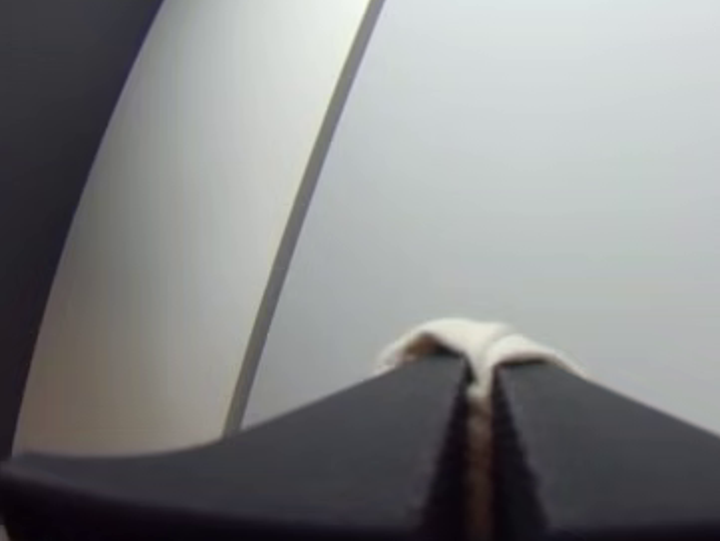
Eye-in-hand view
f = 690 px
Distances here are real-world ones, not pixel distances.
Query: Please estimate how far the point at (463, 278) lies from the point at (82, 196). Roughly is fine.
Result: 32 inches
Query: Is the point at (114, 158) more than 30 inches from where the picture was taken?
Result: yes
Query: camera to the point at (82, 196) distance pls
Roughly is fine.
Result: 47 inches
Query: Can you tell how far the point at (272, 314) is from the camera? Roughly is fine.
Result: 33 inches
